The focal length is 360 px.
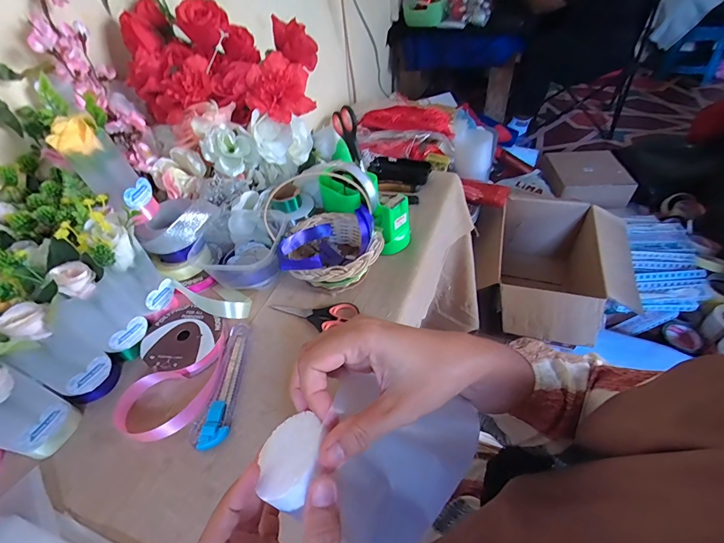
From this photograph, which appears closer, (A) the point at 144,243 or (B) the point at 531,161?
(A) the point at 144,243

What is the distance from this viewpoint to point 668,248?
103.8 centimetres

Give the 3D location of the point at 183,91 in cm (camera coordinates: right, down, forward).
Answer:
(-25.2, -25.5, 50.3)

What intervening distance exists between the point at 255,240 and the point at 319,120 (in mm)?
839

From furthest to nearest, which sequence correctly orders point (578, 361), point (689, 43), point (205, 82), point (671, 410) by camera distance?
point (689, 43)
point (205, 82)
point (578, 361)
point (671, 410)

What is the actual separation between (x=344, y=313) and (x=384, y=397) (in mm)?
227

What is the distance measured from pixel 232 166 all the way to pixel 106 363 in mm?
306

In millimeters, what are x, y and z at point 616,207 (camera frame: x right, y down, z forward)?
(953, -240, 1332)

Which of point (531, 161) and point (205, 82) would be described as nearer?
point (205, 82)

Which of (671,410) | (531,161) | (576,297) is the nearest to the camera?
(671,410)

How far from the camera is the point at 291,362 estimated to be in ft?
1.332

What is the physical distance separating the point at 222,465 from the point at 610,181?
150.9 cm

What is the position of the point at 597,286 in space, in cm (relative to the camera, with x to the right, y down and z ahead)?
(70.9, 4.6, 107.4)

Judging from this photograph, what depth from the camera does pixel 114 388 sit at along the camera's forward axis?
41.5 centimetres

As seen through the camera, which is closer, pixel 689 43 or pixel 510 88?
pixel 510 88

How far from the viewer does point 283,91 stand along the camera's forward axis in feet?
1.687

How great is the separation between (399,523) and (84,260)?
0.382m

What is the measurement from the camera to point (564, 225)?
1.012m

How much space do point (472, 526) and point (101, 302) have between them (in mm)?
451

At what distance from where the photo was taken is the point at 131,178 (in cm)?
46.4

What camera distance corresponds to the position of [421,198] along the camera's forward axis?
1.941 ft

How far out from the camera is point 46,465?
35.4cm

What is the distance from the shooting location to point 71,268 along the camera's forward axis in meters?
0.366
